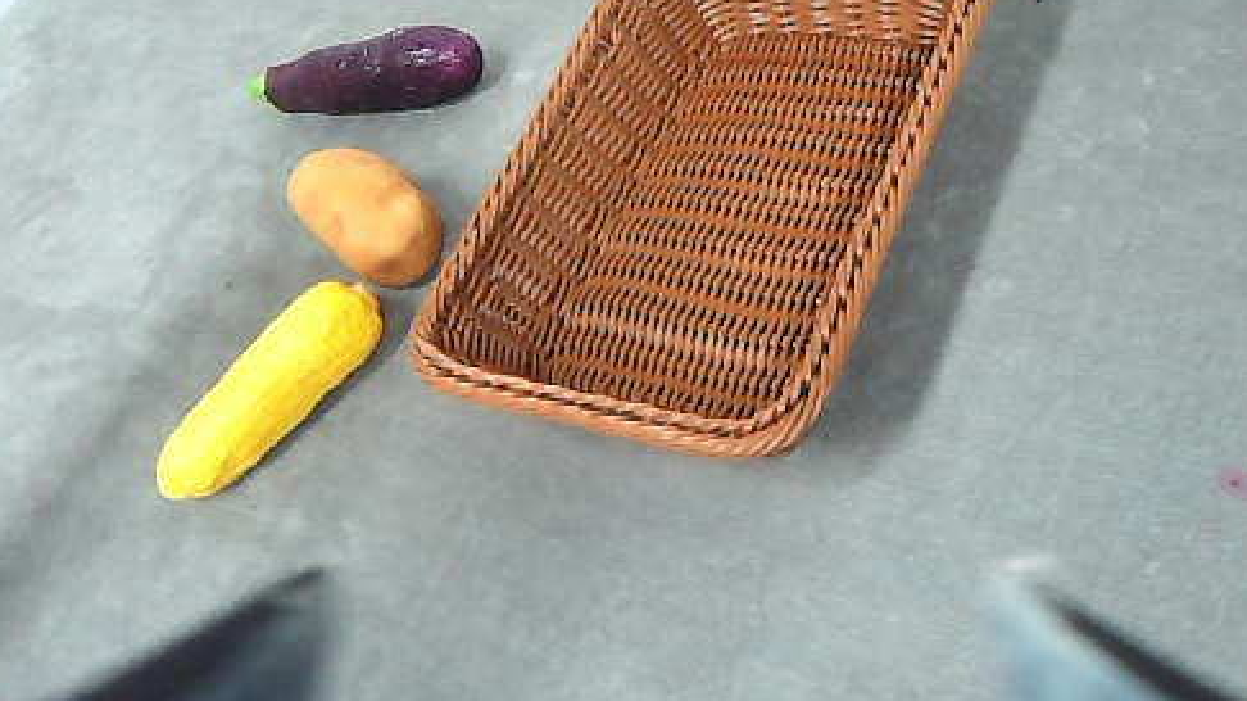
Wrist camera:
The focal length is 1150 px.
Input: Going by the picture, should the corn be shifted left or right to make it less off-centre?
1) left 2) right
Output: 2
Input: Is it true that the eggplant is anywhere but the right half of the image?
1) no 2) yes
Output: 2
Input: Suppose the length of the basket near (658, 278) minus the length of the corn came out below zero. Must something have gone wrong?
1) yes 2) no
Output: 1
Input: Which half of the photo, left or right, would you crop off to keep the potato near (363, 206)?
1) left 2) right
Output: 2
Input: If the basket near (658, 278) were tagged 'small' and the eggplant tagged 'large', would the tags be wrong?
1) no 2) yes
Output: 2
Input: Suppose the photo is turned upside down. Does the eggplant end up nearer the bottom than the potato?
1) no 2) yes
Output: 2
